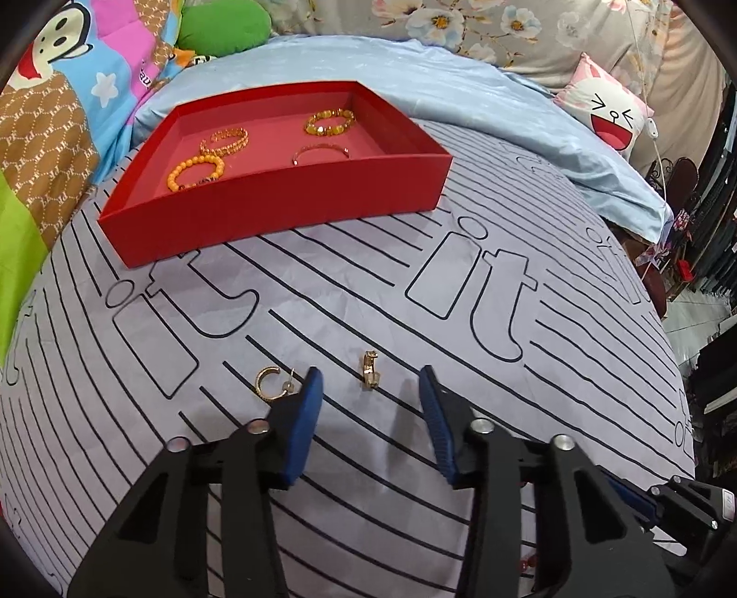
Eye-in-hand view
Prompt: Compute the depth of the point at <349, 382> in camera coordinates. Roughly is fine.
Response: Approx. 5 inches

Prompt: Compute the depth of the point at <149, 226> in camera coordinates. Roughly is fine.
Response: Approx. 5 inches

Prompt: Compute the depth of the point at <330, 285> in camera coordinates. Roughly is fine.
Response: Approx. 6 inches

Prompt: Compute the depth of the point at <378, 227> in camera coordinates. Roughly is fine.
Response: Approx. 8 inches

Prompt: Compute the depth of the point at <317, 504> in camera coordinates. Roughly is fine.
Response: Approx. 4 inches

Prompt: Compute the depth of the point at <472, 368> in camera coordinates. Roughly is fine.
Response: Approx. 6 inches

